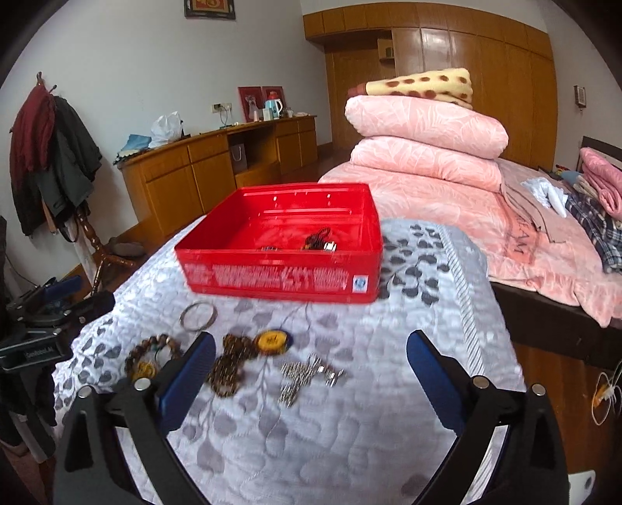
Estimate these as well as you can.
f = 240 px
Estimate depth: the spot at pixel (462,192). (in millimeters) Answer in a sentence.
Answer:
In camera coordinates, the spot at pixel (462,192) has a depth of 690 mm.
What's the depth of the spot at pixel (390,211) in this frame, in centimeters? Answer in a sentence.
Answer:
The range from the camera to the spot at pixel (390,211) is 71.8 cm.
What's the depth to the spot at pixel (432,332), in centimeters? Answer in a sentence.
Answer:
Measured from the camera, the spot at pixel (432,332) is 21.5 cm away.
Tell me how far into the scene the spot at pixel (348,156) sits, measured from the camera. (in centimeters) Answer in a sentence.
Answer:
Relative to the camera, the spot at pixel (348,156) sits at a depth of 325.5 cm.
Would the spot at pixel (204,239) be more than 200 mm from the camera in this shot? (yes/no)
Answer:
yes
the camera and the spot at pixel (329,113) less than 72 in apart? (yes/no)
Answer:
no
